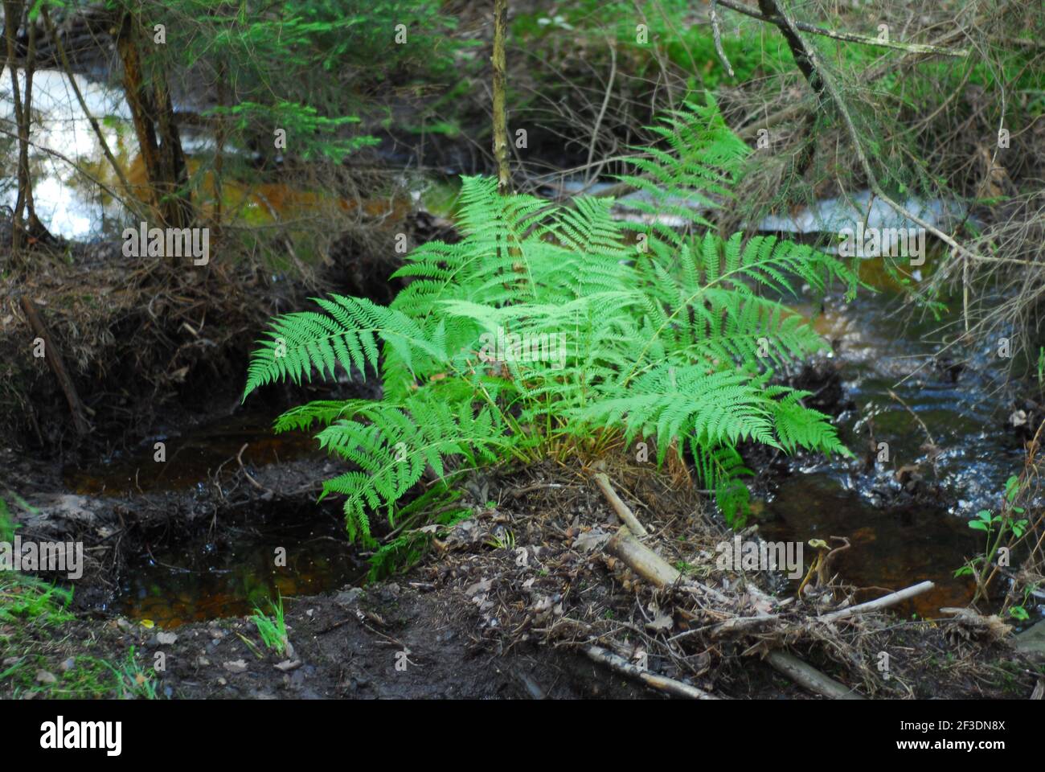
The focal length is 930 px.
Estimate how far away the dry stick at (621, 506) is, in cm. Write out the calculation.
Endpoints: (596, 472), (642, 537)
Physical size ≈ 32.5 cm
Size in the image = √((642 - 596)² + (537 - 472)²) = 80 px
Depth = focal length × physical size / size in the image = 930 × 32.5 / 80 = 377.8 cm
